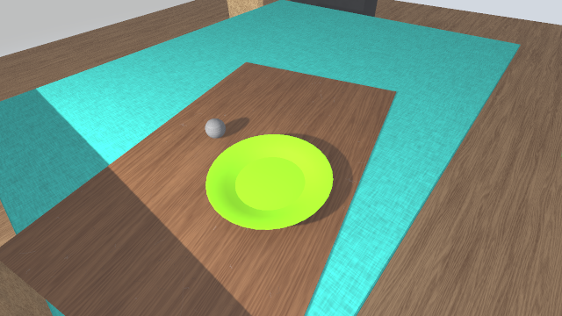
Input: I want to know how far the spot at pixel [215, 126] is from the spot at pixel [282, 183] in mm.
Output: 179 millimeters
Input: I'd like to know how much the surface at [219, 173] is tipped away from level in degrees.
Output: 25°
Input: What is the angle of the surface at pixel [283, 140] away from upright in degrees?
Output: 66°
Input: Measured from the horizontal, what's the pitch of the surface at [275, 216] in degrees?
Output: 23°
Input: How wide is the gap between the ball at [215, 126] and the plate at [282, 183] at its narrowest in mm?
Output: 49 millimeters
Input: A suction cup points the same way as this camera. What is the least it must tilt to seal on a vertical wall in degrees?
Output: 44°
